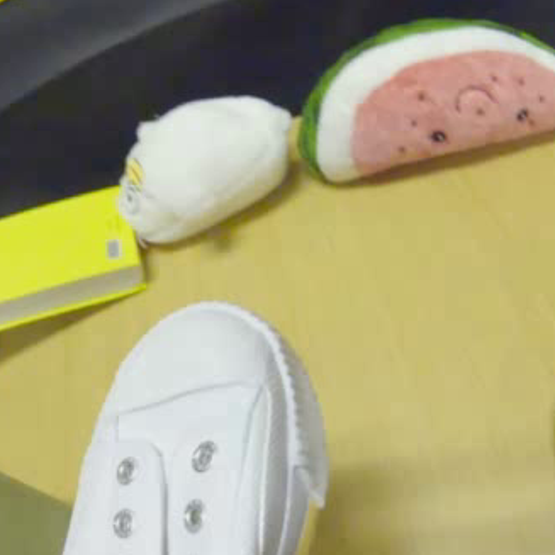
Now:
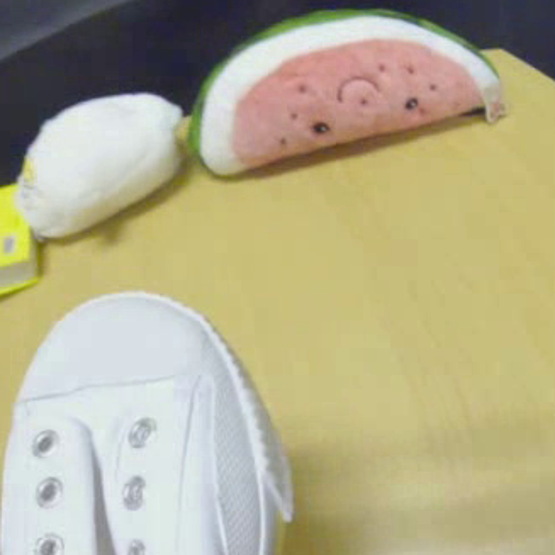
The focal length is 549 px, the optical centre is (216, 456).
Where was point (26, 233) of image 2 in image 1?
[131, 238]
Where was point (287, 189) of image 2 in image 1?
[399, 197]
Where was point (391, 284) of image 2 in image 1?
[527, 294]
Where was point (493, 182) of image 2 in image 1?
out of view
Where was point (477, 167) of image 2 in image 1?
out of view
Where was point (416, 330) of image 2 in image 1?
out of view
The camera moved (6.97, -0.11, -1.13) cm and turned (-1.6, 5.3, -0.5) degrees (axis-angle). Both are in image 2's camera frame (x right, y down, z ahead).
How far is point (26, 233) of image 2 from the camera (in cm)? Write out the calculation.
Same point in image 1: (131, 238)
Lens distortion: too large to triangulate
Depth ≈ 51.0 cm
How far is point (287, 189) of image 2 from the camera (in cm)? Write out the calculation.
Same point in image 1: (399, 197)
Lens distortion: too large to triangulate
Depth ≈ 44.4 cm
